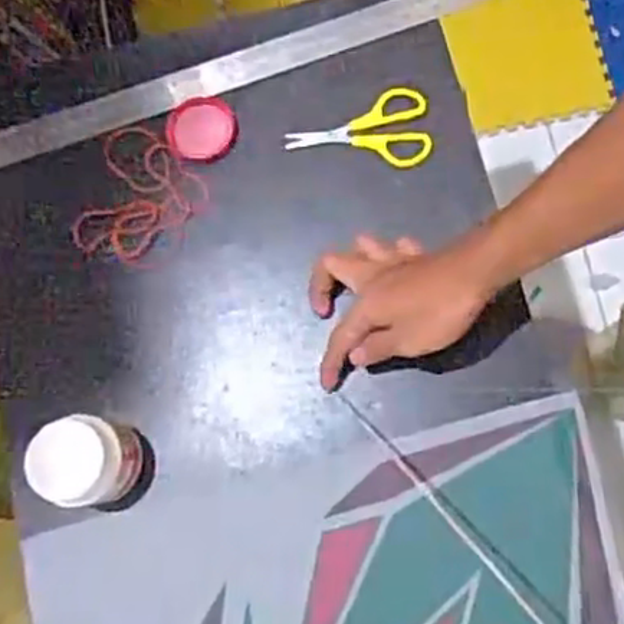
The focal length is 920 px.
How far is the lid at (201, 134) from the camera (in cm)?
74.4
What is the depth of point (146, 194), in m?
0.729
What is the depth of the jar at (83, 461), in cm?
63.5
